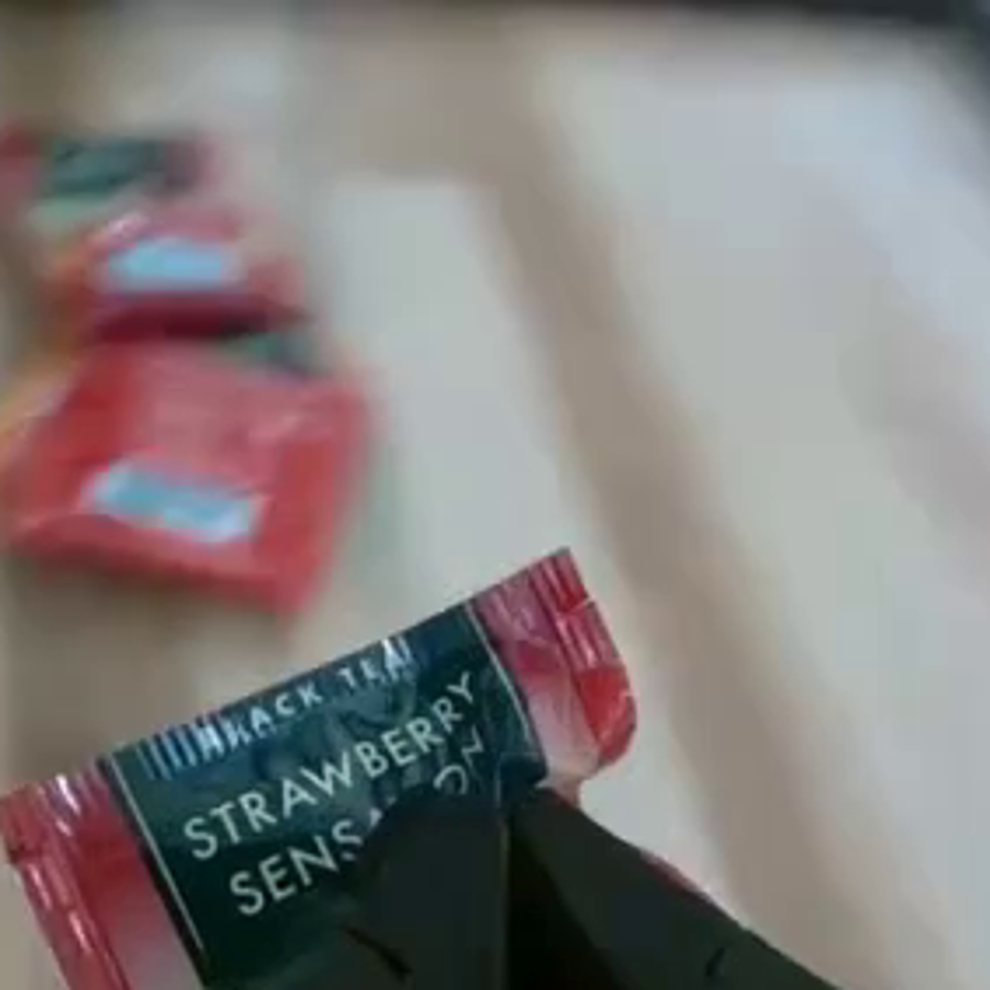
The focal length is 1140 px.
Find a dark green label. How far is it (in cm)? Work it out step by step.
Pixel: (260, 785)
Edges: (157, 886), (531, 728)
Apparent size = sqrt((531 - 157)^2 + (886 - 728)^2) = 406 px
True size ≈ 4.0 cm
Distance from the camera = focal length * true size / apparent size = 1140 * 4.0 / 406 = 11.2 cm
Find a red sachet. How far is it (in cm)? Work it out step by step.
Pixel: (183, 470)
Edges: (39, 414), (350, 482)
Apparent size = sqrt((350 - 39)^2 + (482 - 414)^2) = 318 px
True size ≈ 6.8 cm
Distance from the camera = focal length * true size / apparent size = 1140 * 6.8 / 318 = 24.4 cm
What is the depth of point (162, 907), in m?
0.105
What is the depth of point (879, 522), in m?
0.283
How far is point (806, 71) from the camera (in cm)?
40.0
